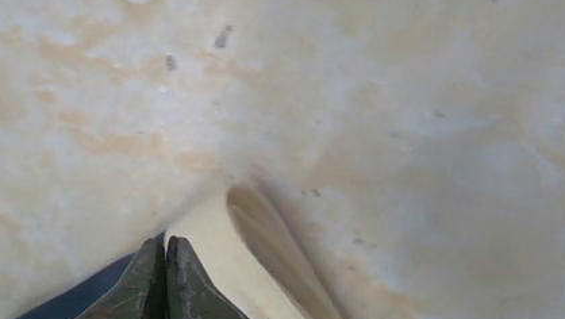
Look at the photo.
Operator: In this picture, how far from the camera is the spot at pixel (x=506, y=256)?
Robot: 0.196 m
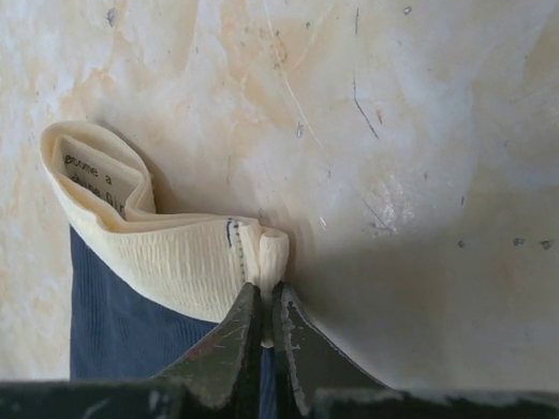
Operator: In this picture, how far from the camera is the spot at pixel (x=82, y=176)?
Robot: 0.192 m
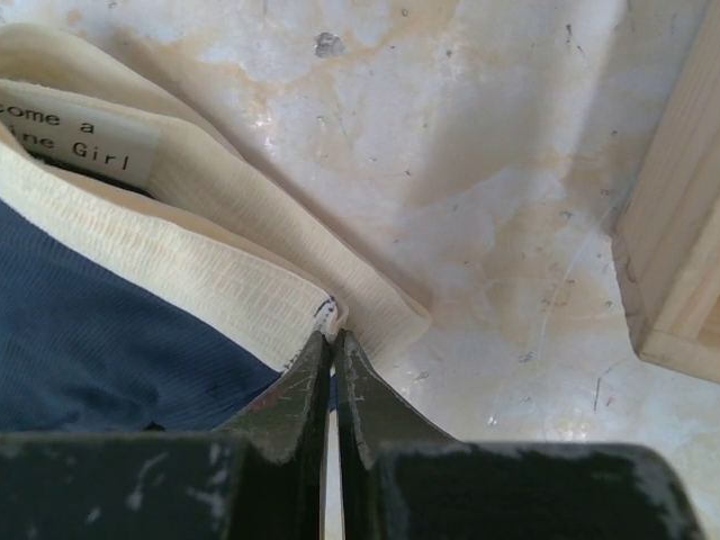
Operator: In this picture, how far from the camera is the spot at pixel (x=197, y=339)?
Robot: 0.182 m
